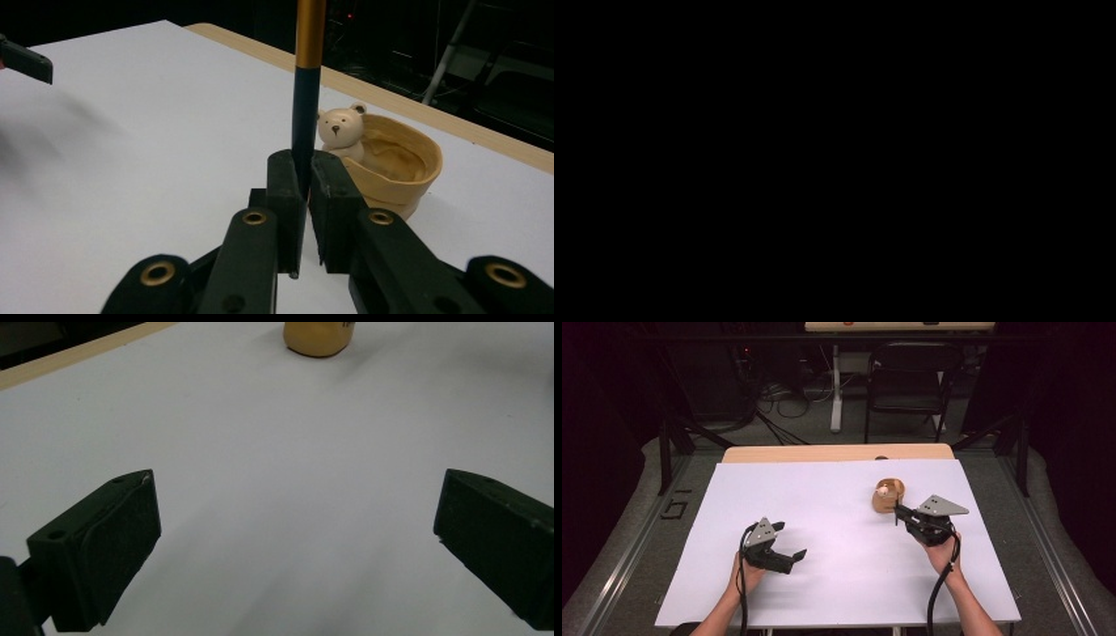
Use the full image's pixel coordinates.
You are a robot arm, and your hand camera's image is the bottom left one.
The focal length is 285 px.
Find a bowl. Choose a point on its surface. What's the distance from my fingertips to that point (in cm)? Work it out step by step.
Where the fingertips would meet: pixel (302, 484), depth ≈ 11.2 cm
Bowl: pixel (316, 338), depth ≈ 28.3 cm
Forward = object depth - fingertip depth = 28.3 - 11.2 = 17.1 cm
Right of the fingertips ≈ 3.0 cm
Down from the fingertips ≈ -14.3 cm
Total distance = √(forward² + right² + down²) = √(17.1² + 3.0² + (-14.3)²) = 22.5 cm
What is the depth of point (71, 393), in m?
0.253
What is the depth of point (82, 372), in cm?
27.8
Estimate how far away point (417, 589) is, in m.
0.138
